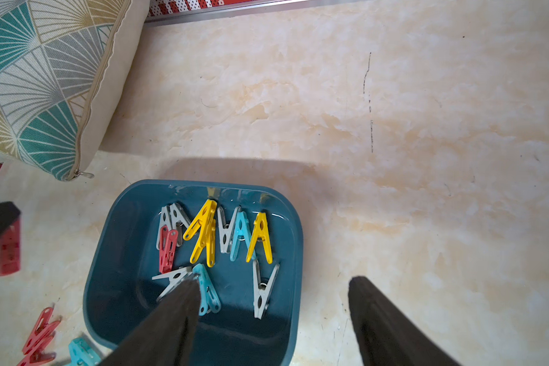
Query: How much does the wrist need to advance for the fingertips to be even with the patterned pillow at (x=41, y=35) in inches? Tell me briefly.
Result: Approx. 10.5 inches.
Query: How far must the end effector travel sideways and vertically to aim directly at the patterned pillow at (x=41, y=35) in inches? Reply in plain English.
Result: 12.3 inches to the left and 4.7 inches up in the end effector's frame.
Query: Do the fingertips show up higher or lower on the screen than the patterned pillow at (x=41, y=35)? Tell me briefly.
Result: In the shot, the fingertips appear lower than the patterned pillow at (x=41, y=35).
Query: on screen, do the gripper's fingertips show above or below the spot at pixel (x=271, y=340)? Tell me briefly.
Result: The gripper's fingertips appear above the spot at pixel (x=271, y=340) in the picture.
